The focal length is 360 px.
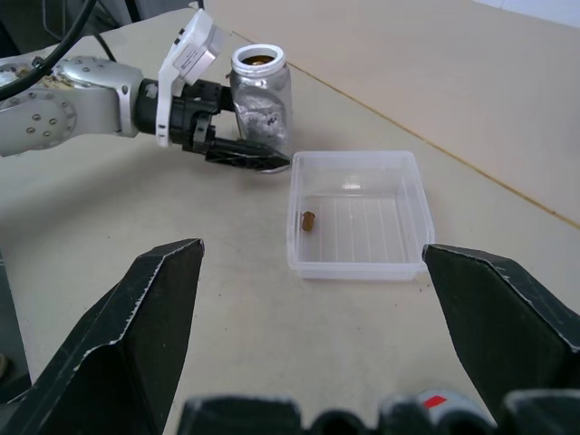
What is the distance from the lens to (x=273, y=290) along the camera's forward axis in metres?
0.27

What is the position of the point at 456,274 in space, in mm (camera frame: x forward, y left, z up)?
(86, -42, -14)

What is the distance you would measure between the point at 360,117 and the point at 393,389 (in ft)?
0.95

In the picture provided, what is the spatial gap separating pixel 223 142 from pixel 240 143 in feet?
0.05

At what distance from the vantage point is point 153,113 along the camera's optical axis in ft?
1.00

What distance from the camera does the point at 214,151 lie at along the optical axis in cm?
31.1

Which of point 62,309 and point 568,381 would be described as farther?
point 62,309

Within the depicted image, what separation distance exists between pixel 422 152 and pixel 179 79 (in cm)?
24.1

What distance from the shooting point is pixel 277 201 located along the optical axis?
1.080 ft

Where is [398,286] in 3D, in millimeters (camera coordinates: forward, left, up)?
(269, -86, -53)

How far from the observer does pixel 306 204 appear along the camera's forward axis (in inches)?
12.78

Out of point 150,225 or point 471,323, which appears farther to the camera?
point 150,225

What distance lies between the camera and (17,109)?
25.9cm

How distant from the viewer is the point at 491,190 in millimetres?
322

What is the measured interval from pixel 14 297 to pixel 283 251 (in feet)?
0.70

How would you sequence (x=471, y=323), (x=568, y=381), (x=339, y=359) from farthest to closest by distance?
(x=339, y=359)
(x=471, y=323)
(x=568, y=381)

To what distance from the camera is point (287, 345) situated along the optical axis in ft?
0.80

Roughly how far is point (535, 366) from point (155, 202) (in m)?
0.32

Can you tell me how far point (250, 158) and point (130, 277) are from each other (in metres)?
0.26

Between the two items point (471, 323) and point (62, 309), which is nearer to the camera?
point (471, 323)

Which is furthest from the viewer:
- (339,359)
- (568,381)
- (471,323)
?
(339,359)

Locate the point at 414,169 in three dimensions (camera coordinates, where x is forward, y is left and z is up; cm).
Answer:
(31.2, -11.4, 4.1)

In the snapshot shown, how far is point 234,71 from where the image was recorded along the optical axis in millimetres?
311
